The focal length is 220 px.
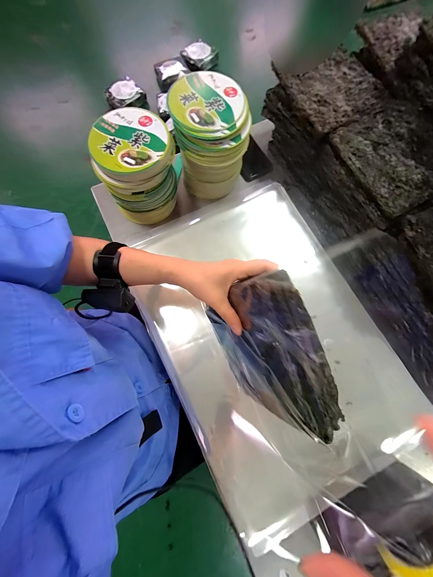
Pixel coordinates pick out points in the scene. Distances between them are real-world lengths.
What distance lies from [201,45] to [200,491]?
93.29 inches

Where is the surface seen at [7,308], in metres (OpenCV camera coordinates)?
(-0.196, 0.018, 0.203)

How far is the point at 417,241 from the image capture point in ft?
1.141

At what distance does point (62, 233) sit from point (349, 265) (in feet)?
1.790

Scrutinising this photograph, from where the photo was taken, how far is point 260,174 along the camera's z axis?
0.560 m

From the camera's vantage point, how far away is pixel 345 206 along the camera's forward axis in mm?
445

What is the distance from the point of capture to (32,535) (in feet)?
0.525

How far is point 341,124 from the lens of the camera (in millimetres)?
416

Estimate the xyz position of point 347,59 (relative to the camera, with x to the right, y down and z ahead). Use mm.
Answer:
(281, -491, 464)

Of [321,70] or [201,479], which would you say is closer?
[321,70]

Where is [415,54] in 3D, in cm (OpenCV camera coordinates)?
(36.7, -43.1, 39.9)

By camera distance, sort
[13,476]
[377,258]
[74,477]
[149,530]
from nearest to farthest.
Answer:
[13,476] → [74,477] → [377,258] → [149,530]

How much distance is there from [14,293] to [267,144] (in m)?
0.619

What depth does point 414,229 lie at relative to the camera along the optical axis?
0.352 m

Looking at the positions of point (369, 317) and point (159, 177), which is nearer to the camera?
point (159, 177)

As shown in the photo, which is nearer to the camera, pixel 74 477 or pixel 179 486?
pixel 74 477

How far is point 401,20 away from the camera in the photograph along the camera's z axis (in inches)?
19.04

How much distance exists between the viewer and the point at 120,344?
0.393m

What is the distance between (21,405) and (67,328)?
0.110 metres

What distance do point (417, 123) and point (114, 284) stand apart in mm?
622

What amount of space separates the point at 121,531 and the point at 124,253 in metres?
1.221

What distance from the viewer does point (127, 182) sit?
374 millimetres

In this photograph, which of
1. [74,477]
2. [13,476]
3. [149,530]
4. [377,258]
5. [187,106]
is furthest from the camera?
[149,530]
